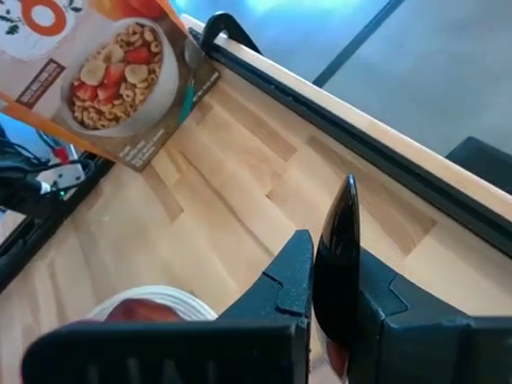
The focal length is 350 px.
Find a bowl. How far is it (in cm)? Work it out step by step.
Location: (154, 106)
Edges: (68, 124), (170, 46)
Apparent size = sqrt((170 - 68)^2 + (124 - 46)^2) = 128 px
Real size ≈ 16.2 cm
Depth = focal length * real size / apparent size = 350 * 16.2 / 128 = 44.3 cm
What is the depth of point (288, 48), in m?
1.908
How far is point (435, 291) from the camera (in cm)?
27.9
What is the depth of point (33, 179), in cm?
54.2
